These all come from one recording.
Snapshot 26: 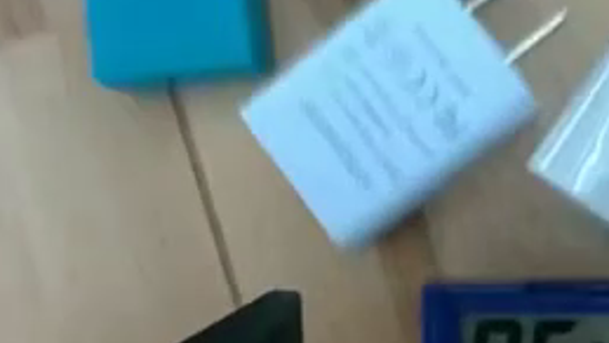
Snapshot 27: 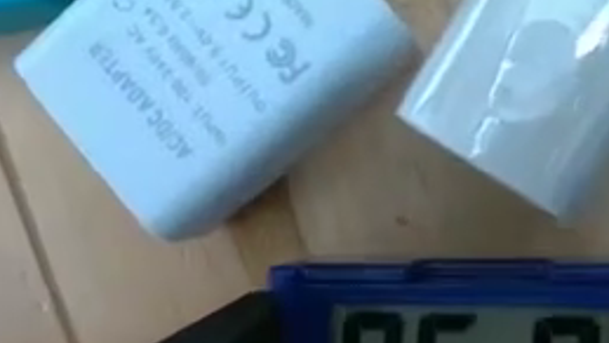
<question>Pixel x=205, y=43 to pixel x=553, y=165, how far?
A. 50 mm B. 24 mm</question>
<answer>A. 50 mm</answer>
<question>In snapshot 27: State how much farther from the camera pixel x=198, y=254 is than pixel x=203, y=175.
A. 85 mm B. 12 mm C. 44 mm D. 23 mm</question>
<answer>D. 23 mm</answer>
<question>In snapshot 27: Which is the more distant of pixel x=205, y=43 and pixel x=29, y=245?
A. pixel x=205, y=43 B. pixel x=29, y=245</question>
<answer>B. pixel x=29, y=245</answer>
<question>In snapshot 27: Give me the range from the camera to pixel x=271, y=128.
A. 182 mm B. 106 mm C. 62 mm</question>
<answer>B. 106 mm</answer>
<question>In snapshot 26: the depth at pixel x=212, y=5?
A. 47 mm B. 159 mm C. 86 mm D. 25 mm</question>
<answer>B. 159 mm</answer>
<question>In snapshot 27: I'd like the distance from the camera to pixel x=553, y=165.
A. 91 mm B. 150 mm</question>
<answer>A. 91 mm</answer>
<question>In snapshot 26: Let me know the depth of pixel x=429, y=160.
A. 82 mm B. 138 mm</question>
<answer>B. 138 mm</answer>
